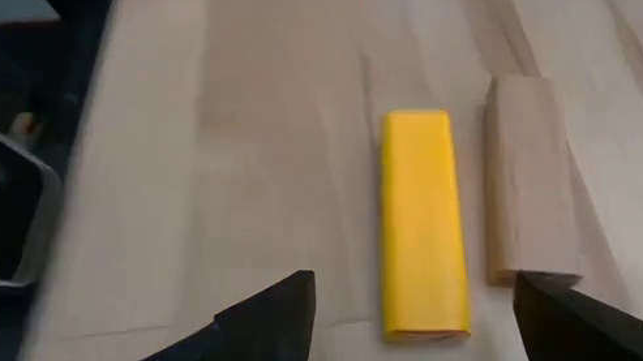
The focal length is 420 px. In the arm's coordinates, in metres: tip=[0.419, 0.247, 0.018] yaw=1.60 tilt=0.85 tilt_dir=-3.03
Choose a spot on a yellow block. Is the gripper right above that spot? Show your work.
Yellow block: at (424, 241)
Spot straight below the gripper: (420, 296)
Gap right in the picture ≈ 0.002 m
Gap up in the picture ≈ 0.016 m
Picture right, in the arm's axes = (cos(yaw), sin(yaw)) = (cos(1.60), sin(1.60)) = (-0.029, 1.000)
Picture up, in the arm's axes = (-sin(yaw), cos(yaw)) = (-1.000, -0.029)
Move = gap right × picture right + gap up × picture up = 0.002 × (-0.029, 1.000) + 0.016 × (-1.000, -0.029) = (-0.016, 0.002) m
New position = tip + move = (0.419, 0.247) + (-0.016, 0.002) = (0.403, 0.249) m
Distance to move = √((-0.016)² + 0.002²) = 0.016 m
Lined up (within 0.02 m)? 0.016 < 0.02, so yes
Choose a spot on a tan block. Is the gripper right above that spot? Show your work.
Tan block: at (531, 179)
Spot straight below the gripper: (420, 296)
Gap right in the picture ≈ 0.037 m
Gap up in the picture ≈ 0.037 m
Picture right, in the arm's axes = (cos(yaw), sin(yaw)) = (cos(1.60), sin(1.60)) = (-0.029, 1.000)
Picture up, in the arm's axes = (-sin(yaw), cos(yaw)) = (-1.000, -0.029)
Move = gap right × picture right + gap up × picture up = 0.037 × (-0.029, 1.000) + 0.037 × (-1.000, -0.029) = (-0.038, 0.036) m
New position = tip + move = (0.419, 0.247) + (-0.038, 0.036) = (0.381, 0.283) m
Distance to move = √((-0.038)² + 0.036²) = 0.052 m
Lined up (within 0.02 m)? 0.052 ≥ 0.02, so no
